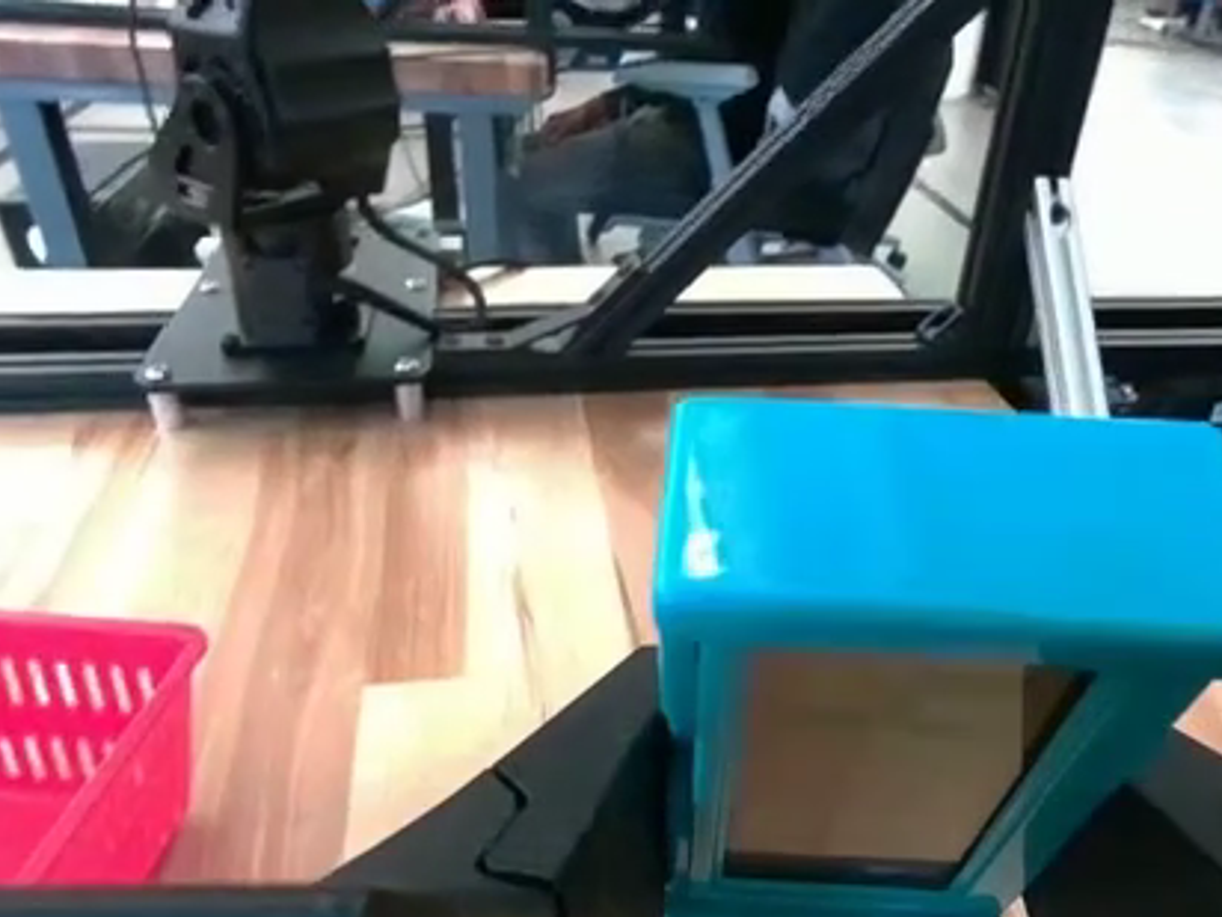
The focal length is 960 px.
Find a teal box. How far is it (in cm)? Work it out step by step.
Location: (968, 583)
Edges: (660, 662), (1196, 692)
Apparent size = sqrt((1196 - 660)^2 + (692 - 662)^2) = 537 px
Physical size ≈ 3.0 cm
Depth = focal length * physical size / apparent size = 960 * 3.0 / 537 = 5.4 cm
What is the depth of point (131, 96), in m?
1.25
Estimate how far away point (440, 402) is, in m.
0.47
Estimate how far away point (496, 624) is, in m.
0.34
